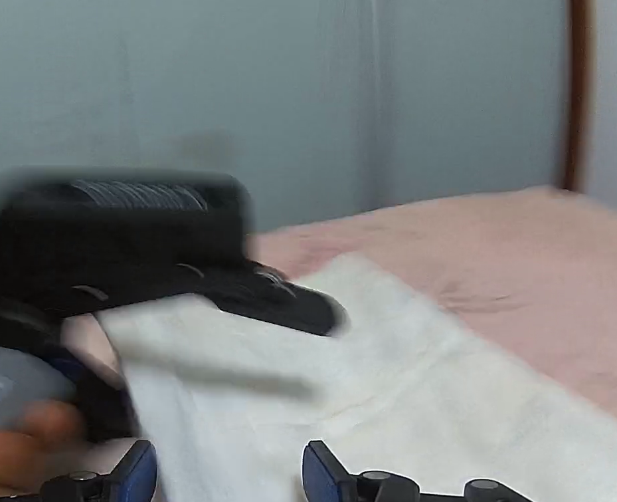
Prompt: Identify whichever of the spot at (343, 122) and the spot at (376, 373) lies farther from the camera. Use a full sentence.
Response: Between the spot at (343, 122) and the spot at (376, 373), the object deeper in the scene is the spot at (343, 122).

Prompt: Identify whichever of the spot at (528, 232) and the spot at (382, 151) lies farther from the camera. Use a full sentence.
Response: Between the spot at (528, 232) and the spot at (382, 151), the object deeper in the scene is the spot at (382, 151).

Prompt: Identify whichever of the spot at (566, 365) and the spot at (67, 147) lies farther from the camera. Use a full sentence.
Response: Between the spot at (566, 365) and the spot at (67, 147), the object deeper in the scene is the spot at (67, 147).

